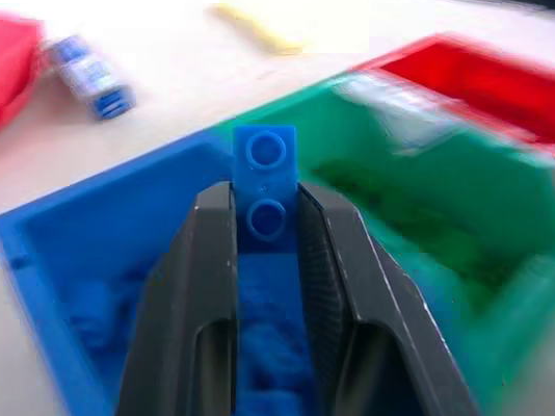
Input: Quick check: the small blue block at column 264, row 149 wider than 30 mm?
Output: Nope
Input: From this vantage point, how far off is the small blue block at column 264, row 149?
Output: 3.7 in
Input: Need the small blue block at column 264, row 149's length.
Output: 1.1 in
